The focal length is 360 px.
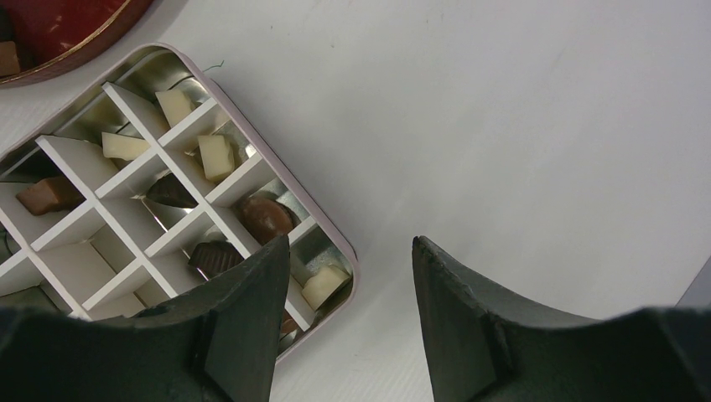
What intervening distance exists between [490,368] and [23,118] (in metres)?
0.321

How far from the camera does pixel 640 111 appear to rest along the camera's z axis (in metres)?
0.256

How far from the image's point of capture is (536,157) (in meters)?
0.255

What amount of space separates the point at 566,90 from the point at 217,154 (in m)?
0.242

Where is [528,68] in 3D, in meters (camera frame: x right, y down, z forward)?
(0.124, -0.095, 0.255)

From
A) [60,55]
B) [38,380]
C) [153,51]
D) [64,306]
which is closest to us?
[38,380]

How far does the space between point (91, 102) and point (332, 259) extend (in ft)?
0.552

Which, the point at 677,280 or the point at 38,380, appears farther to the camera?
the point at 677,280

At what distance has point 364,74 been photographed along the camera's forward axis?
0.829ft

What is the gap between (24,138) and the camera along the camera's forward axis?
195 mm

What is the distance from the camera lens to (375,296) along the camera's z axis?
0.832ft

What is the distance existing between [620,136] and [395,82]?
0.165 metres

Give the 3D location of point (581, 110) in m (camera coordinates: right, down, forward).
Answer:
(0.162, -0.065, 0.256)

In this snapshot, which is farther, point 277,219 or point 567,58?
point 567,58

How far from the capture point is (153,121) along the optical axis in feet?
0.700

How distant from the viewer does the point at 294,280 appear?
0.772ft

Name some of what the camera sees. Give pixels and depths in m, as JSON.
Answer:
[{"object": "bench", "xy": [520, 126], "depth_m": 0.255}]

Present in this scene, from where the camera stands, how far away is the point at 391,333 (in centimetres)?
25.4
